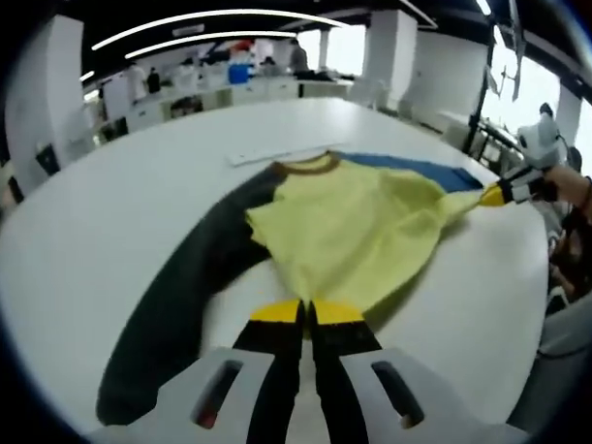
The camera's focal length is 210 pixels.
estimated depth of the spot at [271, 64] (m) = 3.49
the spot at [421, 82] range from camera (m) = 3.05
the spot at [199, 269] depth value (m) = 0.18
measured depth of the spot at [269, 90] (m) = 1.94
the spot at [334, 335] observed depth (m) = 0.08
